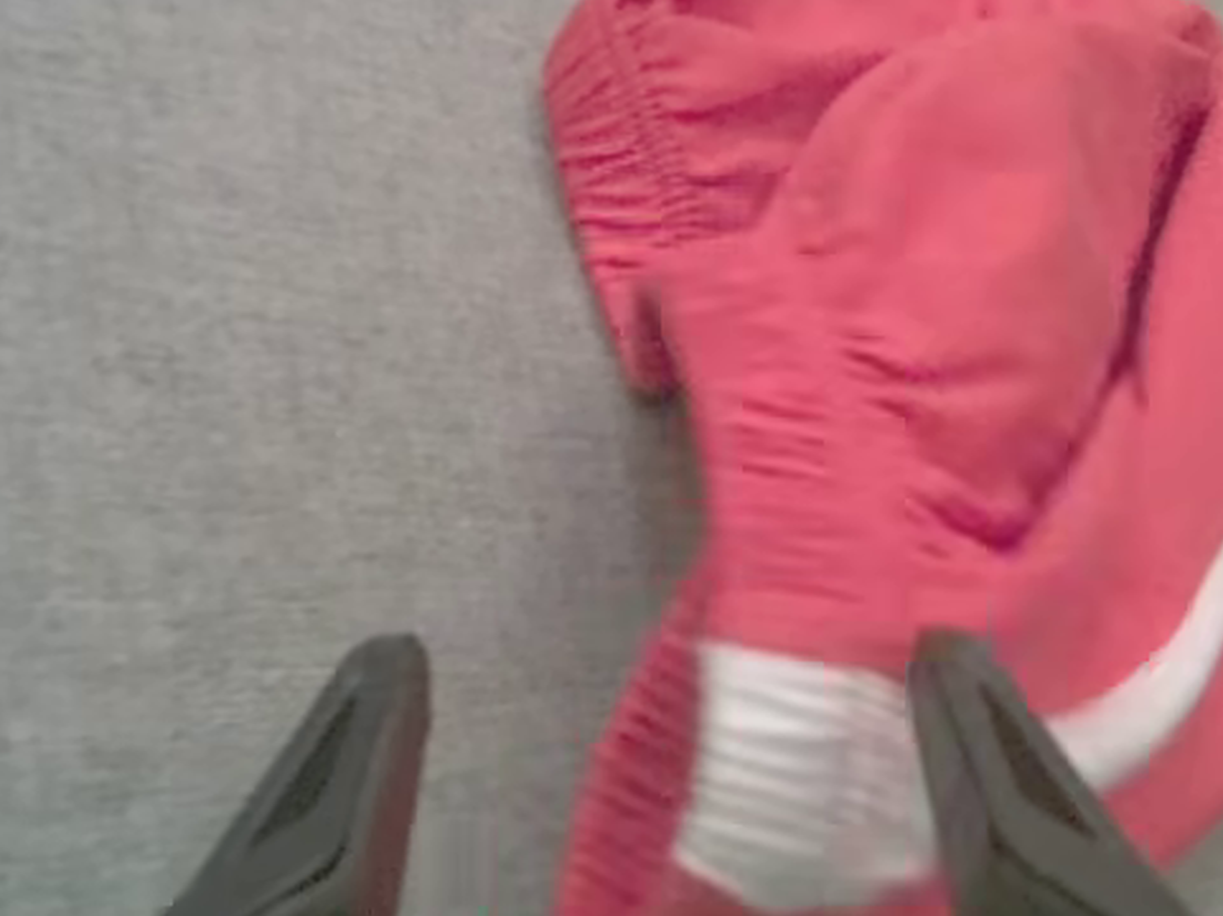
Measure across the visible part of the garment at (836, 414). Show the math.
Real size ≈ 14.9 cm
Opposite edges: (552, 43), (1178, 859)
Apparent size = sqrt((1178 - 552)^2 + (859 - 43)^2) = 1028 px
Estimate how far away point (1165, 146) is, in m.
0.227
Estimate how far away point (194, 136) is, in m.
0.155
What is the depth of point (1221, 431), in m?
0.188
